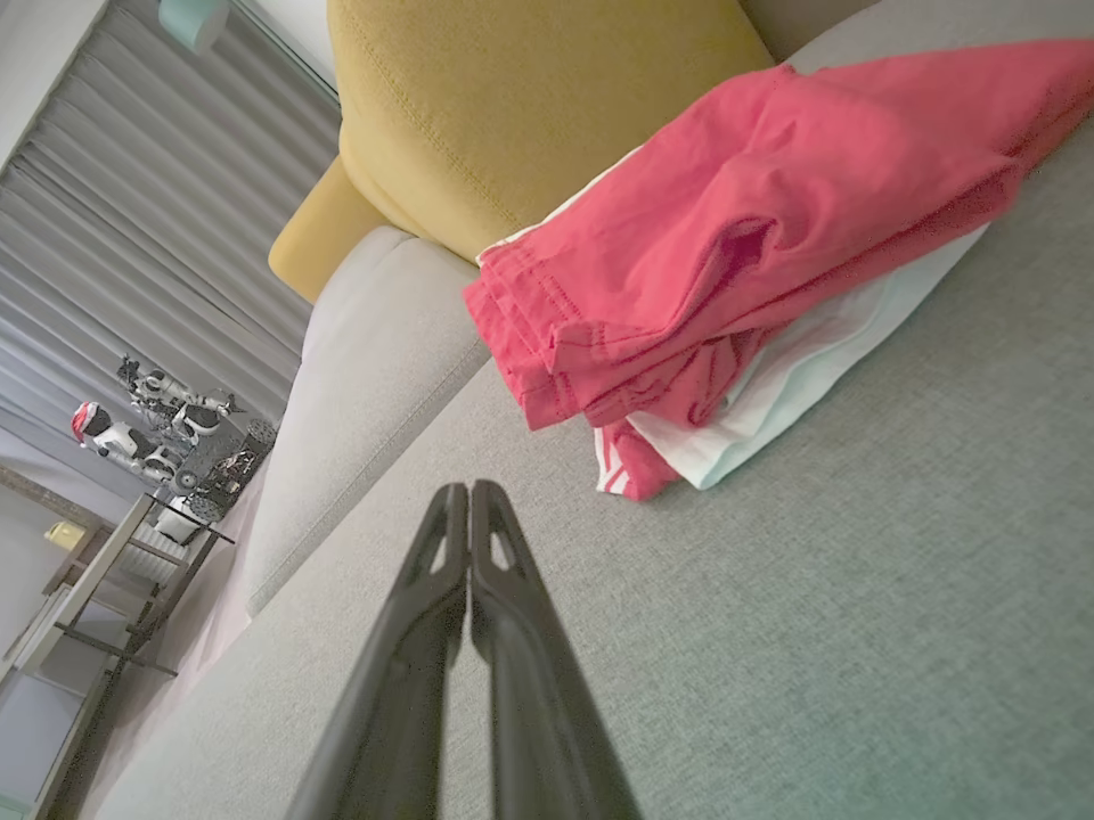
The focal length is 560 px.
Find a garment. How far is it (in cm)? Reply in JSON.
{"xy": [759, 262], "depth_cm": 16.5}
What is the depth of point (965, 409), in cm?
15.4
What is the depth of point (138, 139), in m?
3.17
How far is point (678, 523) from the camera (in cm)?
20.3
